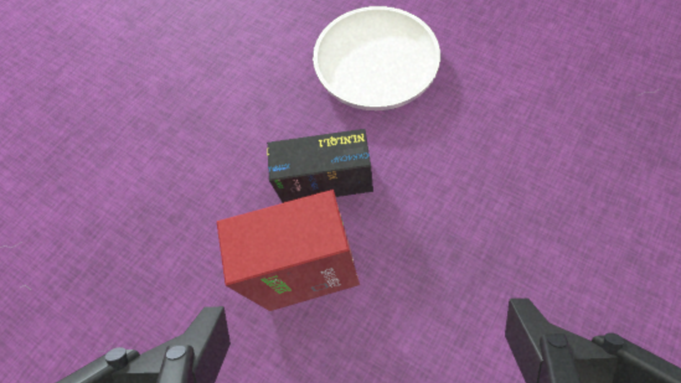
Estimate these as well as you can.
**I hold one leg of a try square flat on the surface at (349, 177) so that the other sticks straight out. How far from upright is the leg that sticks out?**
90°

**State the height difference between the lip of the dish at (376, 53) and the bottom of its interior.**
0.4 inches

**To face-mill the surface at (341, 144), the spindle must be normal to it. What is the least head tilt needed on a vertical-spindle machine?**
0°

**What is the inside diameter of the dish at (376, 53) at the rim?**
3.3 inches

